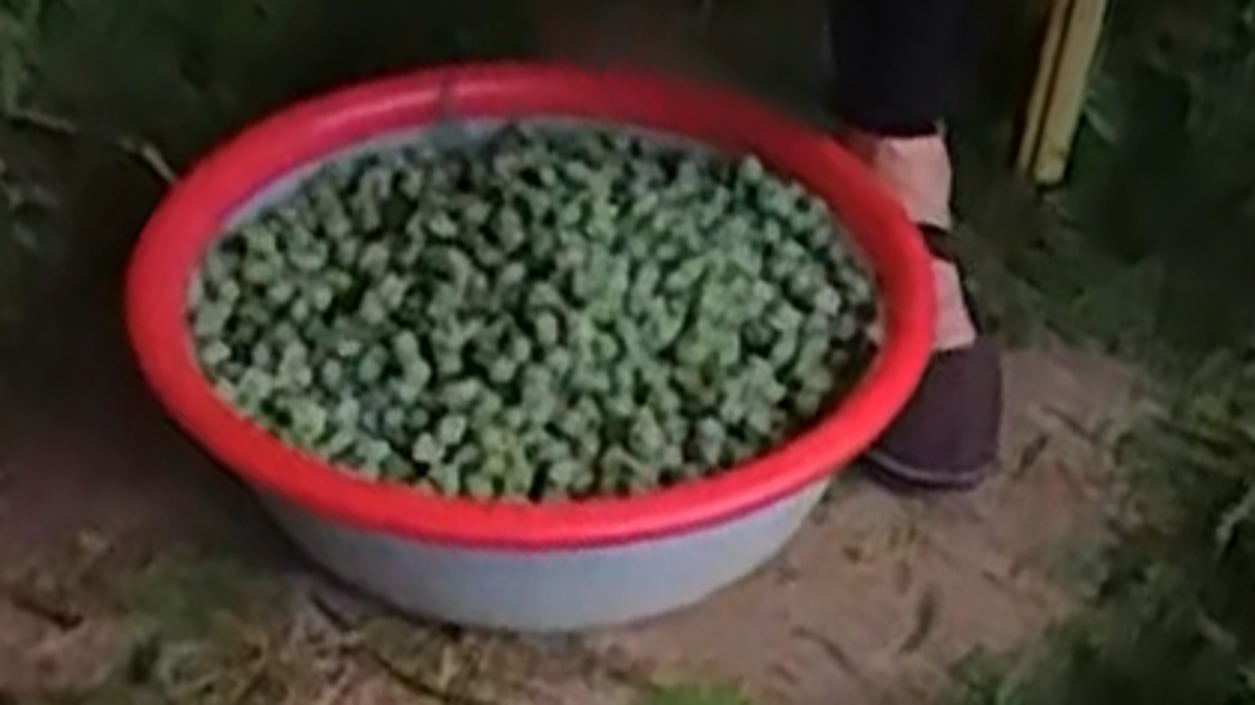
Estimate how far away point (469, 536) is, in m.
1.040
